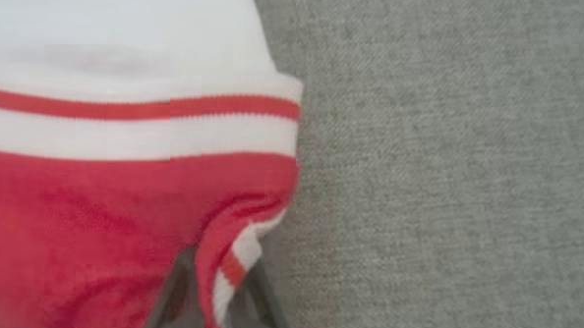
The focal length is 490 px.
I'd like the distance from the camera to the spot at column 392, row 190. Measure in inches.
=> 4.4in
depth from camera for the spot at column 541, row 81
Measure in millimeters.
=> 124mm
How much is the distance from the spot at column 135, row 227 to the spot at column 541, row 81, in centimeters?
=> 10.0cm
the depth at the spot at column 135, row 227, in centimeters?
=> 10.2cm
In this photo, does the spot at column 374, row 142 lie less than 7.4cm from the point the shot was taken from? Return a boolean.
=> false
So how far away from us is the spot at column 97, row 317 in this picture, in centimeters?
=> 9.7cm
